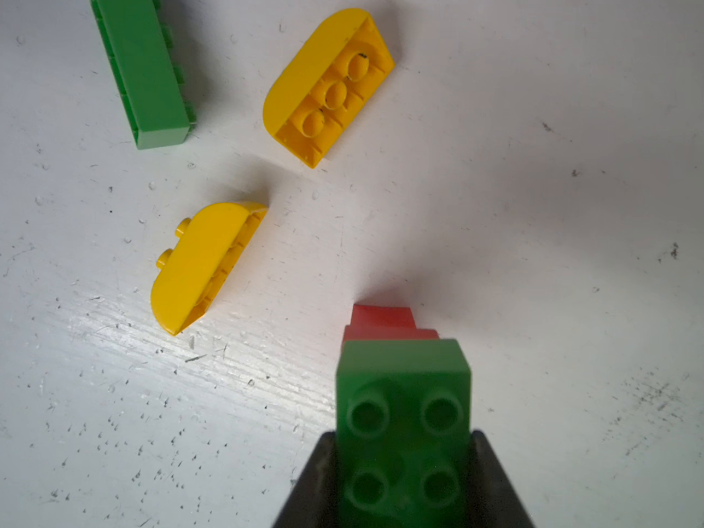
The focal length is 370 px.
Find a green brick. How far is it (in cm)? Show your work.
Pixel: (403, 382)
Opposite edges: (337, 456), (466, 456)
Apparent size = 466 − 337 = 129 px
Real size ≈ 2.9 cm
Depth = focal length × real size ÷ apparent size = 370 × 2.9 ÷ 129 = 8.3 cm
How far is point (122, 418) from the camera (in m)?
0.198
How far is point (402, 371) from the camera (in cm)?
8.4
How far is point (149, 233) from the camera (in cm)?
18.9
